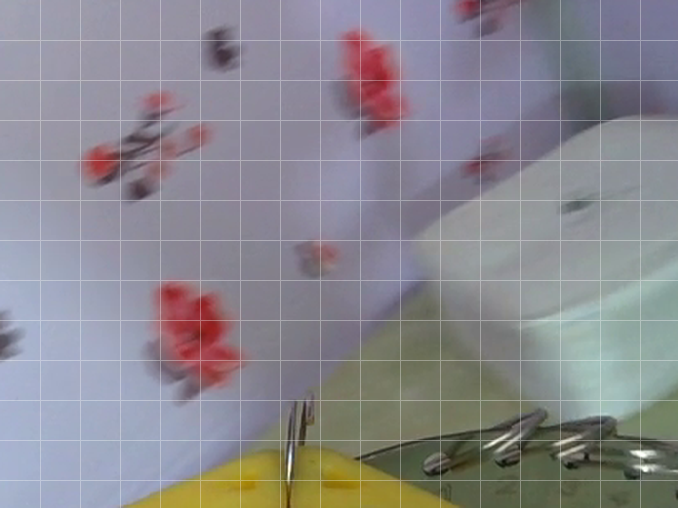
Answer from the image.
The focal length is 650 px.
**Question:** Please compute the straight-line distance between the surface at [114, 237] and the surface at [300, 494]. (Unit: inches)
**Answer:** I'd say 20.9 inches.

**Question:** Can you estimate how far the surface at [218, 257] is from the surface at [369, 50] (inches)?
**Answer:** 11.2 inches

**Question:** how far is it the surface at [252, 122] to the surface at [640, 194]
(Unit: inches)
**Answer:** About 13.8 inches.

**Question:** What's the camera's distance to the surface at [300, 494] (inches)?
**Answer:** It's about 3.0 inches away.

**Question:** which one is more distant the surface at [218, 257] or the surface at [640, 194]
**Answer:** Looks like the surface at [218, 257].

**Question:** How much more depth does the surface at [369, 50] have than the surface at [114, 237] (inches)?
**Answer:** Around 5.6 inches, I think.

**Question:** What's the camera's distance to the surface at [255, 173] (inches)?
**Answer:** Estimated at 25.2 inches.

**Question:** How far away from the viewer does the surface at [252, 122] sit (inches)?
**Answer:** The camera is 25.0 inches from the surface at [252, 122].

